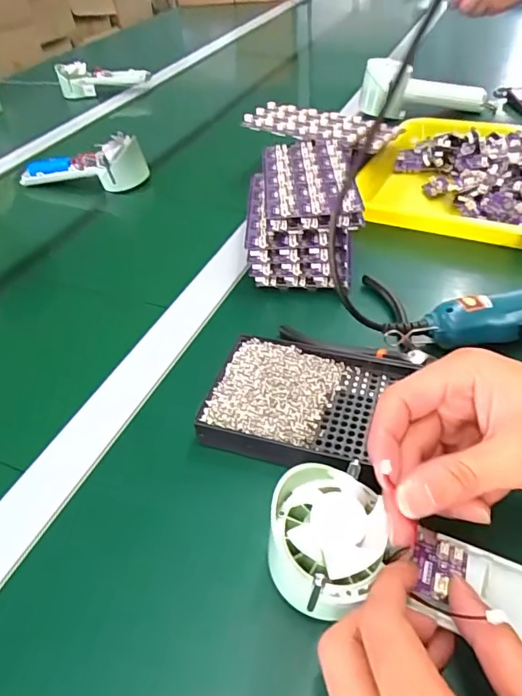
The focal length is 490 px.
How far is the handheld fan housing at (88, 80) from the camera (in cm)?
94.4
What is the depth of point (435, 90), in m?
0.685
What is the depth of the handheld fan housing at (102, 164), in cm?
64.1
